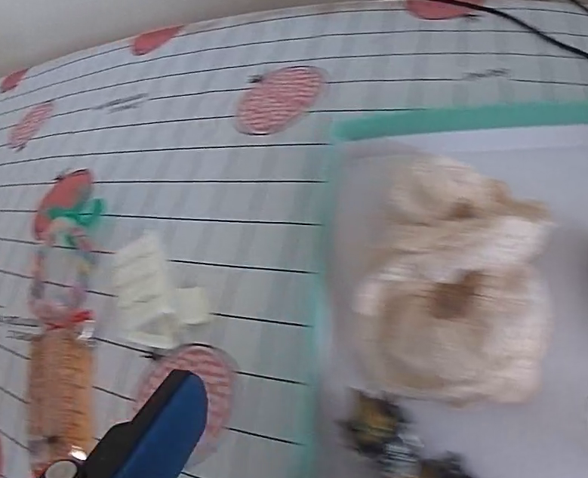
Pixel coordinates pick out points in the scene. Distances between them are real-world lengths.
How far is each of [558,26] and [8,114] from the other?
0.613m

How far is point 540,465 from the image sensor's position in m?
0.157

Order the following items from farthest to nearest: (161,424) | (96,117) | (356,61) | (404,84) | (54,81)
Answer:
(54,81) > (96,117) > (356,61) > (404,84) > (161,424)

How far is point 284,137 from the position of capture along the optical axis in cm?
30.4

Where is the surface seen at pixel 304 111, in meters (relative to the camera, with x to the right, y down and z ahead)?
(0.005, -0.087, 0.311)

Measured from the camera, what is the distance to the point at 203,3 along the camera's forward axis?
0.487 metres

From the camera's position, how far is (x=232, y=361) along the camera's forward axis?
23.6cm

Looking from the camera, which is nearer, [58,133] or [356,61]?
[356,61]

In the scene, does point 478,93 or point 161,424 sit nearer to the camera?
point 161,424

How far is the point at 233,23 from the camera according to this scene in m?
0.407

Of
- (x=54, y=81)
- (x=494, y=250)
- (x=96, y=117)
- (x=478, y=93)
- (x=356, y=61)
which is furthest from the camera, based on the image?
(x=54, y=81)

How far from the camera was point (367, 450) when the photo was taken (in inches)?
6.22

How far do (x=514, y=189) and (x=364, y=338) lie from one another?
0.371 feet

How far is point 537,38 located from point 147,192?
304 millimetres

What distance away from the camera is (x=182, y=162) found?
0.326m

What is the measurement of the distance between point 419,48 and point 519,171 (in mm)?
136

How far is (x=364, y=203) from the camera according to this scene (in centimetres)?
25.1

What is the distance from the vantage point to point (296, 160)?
29.0 centimetres

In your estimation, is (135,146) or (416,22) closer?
(416,22)

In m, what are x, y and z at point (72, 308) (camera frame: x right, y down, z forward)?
(-0.151, 0.045, 0.284)

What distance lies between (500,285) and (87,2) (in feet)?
1.990

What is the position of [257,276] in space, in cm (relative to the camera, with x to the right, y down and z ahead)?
(-2.1, 2.0, 25.7)
